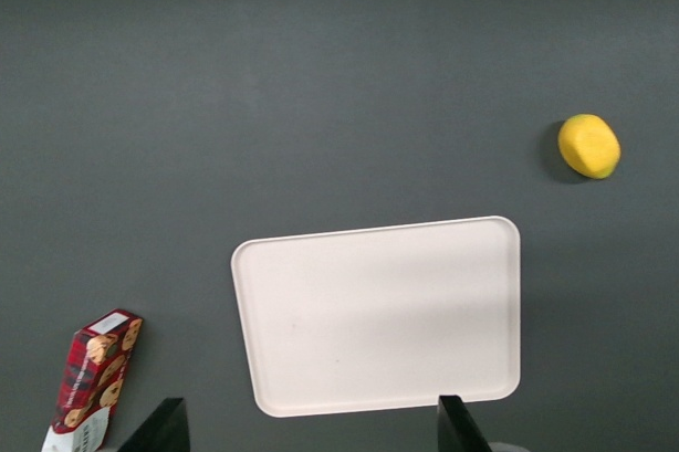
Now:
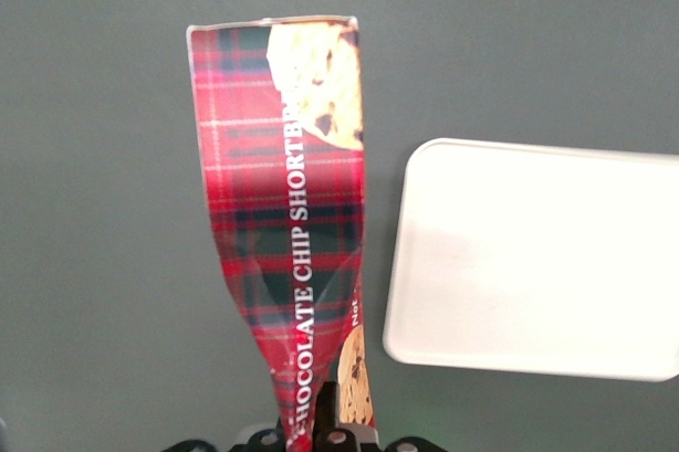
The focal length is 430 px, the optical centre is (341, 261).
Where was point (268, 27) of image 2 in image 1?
moved
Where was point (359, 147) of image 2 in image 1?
moved
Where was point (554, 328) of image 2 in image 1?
[394, 369]
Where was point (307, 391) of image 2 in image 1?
moved
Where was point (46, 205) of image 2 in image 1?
out of view
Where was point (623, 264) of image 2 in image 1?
[432, 309]
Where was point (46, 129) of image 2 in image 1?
out of view
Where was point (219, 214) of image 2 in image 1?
moved
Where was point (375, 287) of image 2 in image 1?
[238, 359]
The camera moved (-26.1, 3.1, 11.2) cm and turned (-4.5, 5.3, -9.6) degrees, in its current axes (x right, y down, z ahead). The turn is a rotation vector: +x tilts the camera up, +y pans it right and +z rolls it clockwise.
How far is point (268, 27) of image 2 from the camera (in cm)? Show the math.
Same point in image 1: it moved, so can't triangulate
Depth by eye ≈ 9.0 cm
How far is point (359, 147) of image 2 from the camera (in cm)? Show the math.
Same point in image 1: it moved, so can't triangulate
Depth by eye ≈ 9.5 cm
